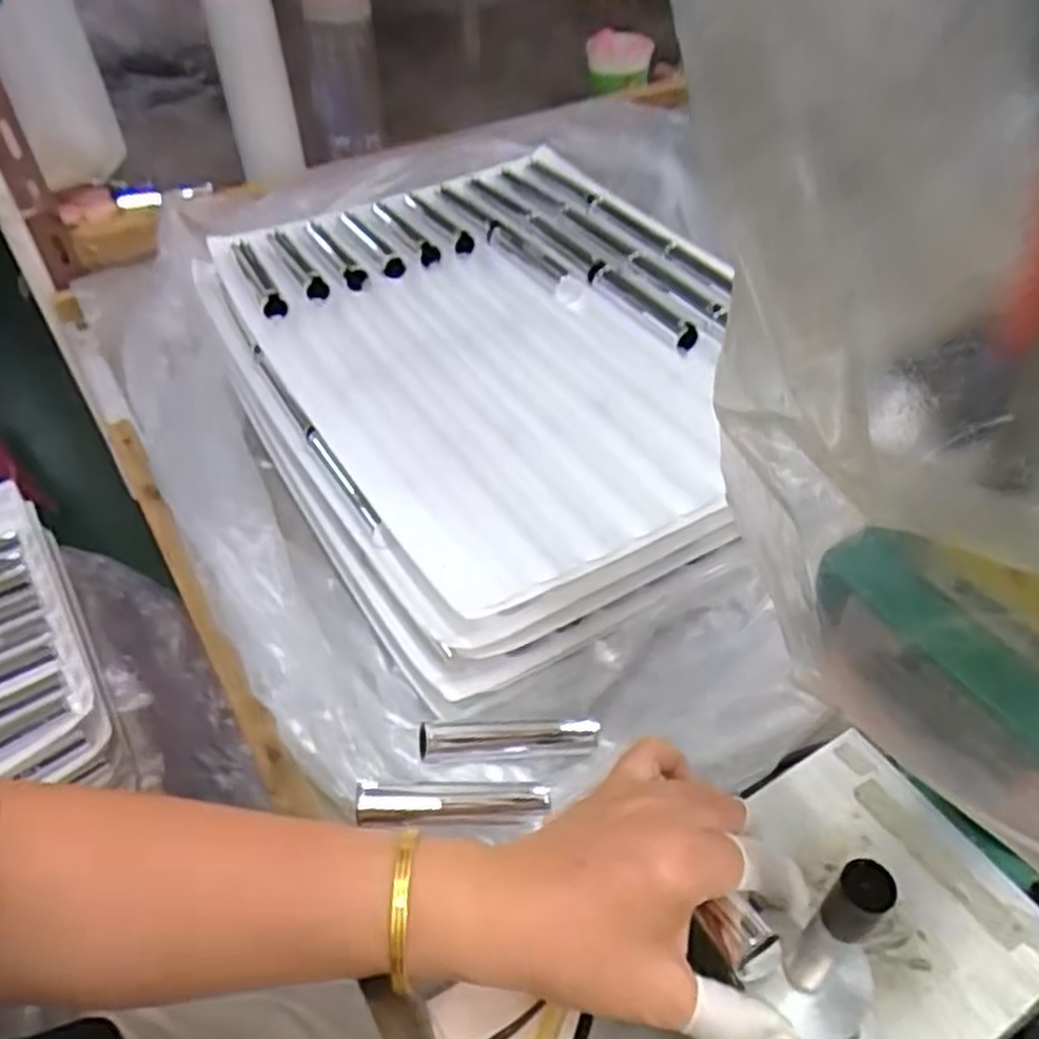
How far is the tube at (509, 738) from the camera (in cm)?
41.7
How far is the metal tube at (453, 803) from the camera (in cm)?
38.8
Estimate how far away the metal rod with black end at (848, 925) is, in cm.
28.4
